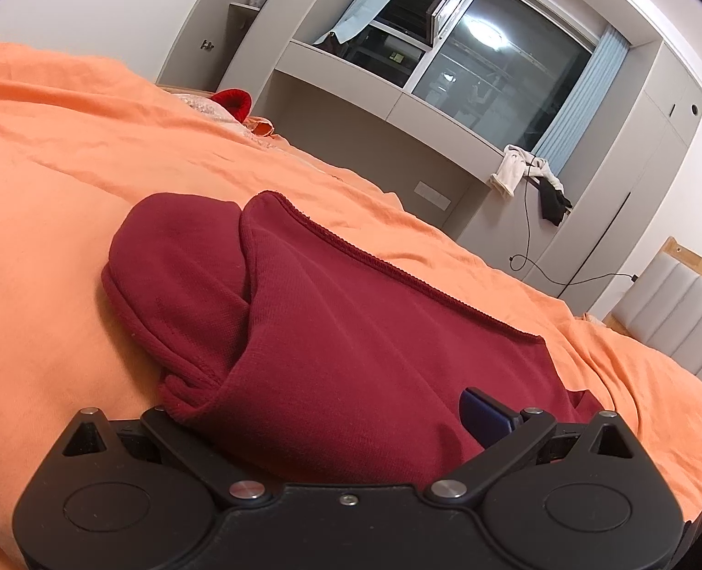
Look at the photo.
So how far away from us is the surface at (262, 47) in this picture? 61.2 in.
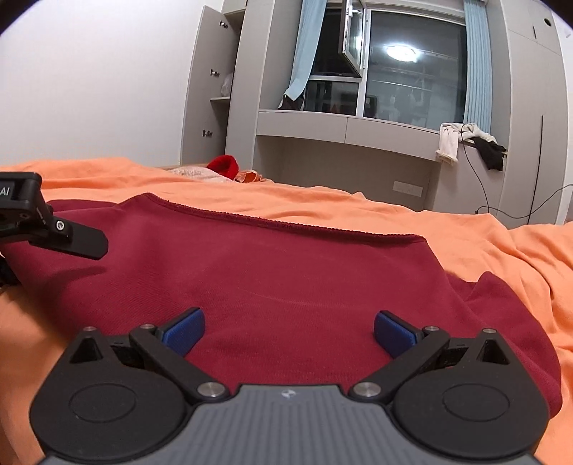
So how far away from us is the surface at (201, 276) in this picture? 8.0 in.
